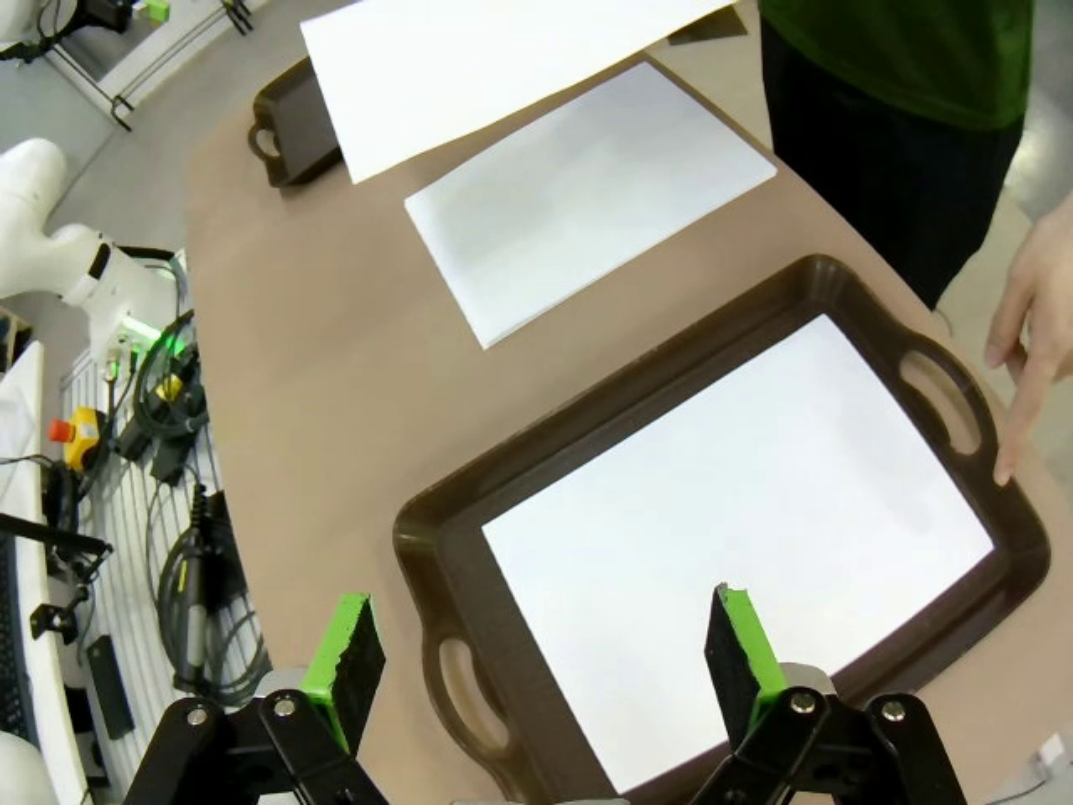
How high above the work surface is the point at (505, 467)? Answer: 0.018 meters
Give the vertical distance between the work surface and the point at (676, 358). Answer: 0.019 meters
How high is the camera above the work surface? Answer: 0.404 meters
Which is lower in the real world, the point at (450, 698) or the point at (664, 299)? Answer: the point at (664, 299)
